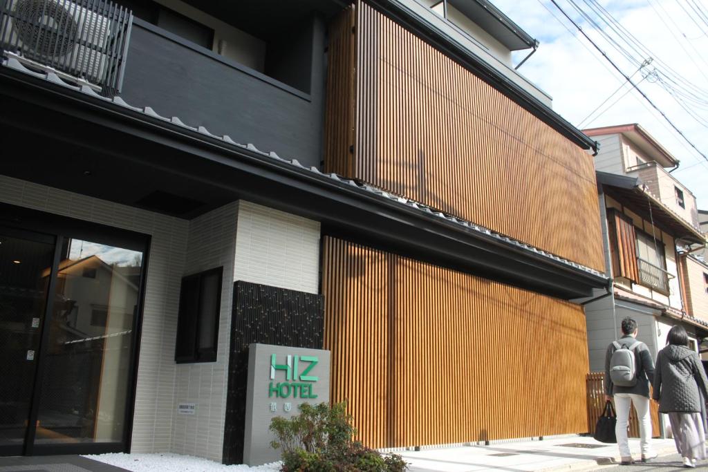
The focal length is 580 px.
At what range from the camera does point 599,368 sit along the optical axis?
14.3 m

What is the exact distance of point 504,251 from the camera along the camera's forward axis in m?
11.2

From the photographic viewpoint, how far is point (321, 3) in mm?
9555

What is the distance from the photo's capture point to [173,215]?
8.51 m

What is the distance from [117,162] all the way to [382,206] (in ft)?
12.5

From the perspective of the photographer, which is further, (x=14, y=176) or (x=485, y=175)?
(x=485, y=175)

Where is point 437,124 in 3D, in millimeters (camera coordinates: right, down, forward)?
(1541, -2059, 10758)

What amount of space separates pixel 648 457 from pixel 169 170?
280 inches

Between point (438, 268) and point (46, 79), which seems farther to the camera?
point (438, 268)

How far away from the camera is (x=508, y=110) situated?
1297 centimetres

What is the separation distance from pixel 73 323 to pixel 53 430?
1.29 m

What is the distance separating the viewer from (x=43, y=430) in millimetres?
6875

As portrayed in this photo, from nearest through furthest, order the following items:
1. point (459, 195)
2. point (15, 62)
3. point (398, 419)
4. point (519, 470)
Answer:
point (15, 62)
point (519, 470)
point (398, 419)
point (459, 195)

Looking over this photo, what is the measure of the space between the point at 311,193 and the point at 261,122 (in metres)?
1.53

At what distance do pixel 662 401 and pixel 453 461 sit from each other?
278cm

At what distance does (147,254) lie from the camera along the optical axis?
8188 mm

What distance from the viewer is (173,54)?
25.7ft

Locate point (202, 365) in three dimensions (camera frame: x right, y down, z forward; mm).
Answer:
(-1976, 1692, 7570)

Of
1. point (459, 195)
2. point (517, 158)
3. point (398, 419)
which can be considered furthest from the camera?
point (517, 158)

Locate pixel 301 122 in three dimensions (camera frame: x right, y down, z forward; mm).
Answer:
(-831, -1781, 9133)

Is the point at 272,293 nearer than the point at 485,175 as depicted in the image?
Yes

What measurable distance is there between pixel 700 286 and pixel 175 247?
21.7 metres

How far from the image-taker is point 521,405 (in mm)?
11203
